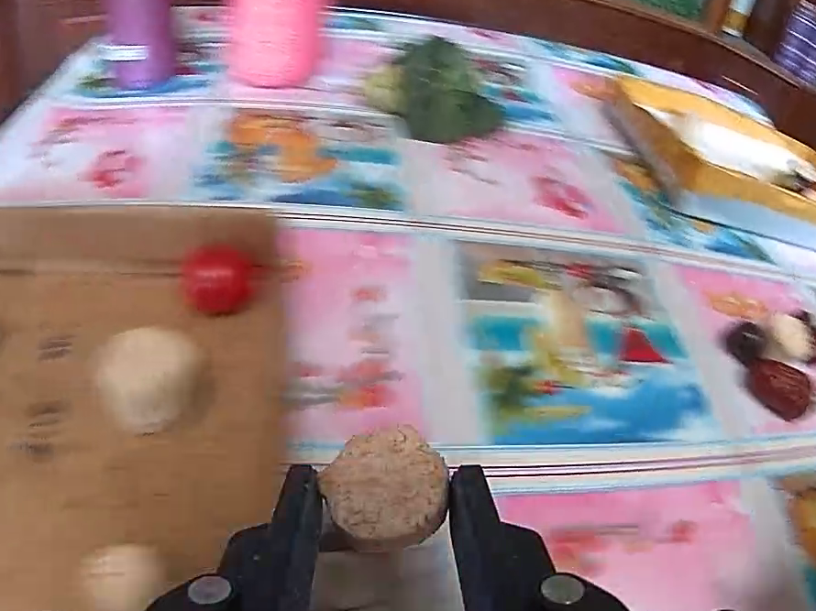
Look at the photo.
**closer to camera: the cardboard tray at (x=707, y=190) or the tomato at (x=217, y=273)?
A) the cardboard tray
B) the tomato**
B)

